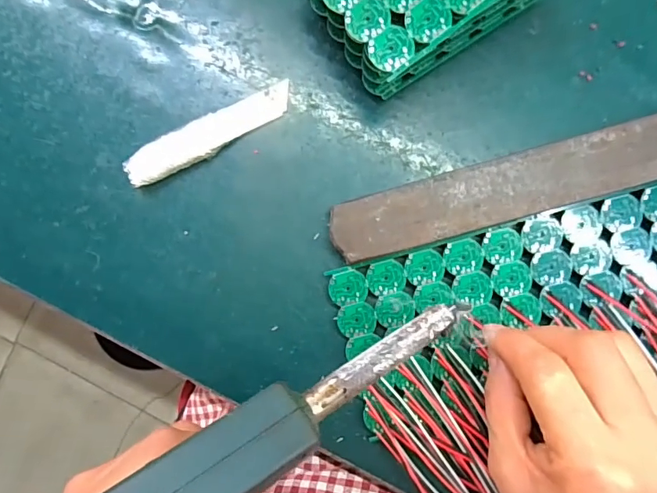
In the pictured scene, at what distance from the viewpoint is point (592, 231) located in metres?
0.265

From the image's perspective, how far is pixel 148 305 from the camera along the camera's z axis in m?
0.268

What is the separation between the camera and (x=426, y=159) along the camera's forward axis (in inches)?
10.76

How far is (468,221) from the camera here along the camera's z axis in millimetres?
256

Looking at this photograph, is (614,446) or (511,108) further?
(511,108)

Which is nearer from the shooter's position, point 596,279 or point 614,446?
point 614,446

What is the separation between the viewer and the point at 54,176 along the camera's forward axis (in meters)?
0.270

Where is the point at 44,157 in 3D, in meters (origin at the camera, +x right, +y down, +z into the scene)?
(-0.174, -0.055, 0.271)

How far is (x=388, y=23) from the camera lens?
22.6cm

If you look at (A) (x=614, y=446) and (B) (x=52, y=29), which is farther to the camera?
(B) (x=52, y=29)

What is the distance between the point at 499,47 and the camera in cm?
27.5

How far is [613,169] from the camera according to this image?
25.9 centimetres

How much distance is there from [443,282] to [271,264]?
9.8 centimetres

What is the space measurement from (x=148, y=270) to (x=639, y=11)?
32.0 centimetres

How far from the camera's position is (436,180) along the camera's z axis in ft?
0.844

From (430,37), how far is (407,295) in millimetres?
132

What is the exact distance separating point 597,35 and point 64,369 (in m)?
1.077

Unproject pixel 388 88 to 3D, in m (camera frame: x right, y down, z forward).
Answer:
(0.033, -0.088, 0.264)

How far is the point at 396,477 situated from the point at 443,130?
0.201m

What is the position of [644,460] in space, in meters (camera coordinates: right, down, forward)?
(0.117, 0.080, 0.181)

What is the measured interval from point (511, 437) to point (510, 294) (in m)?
0.076
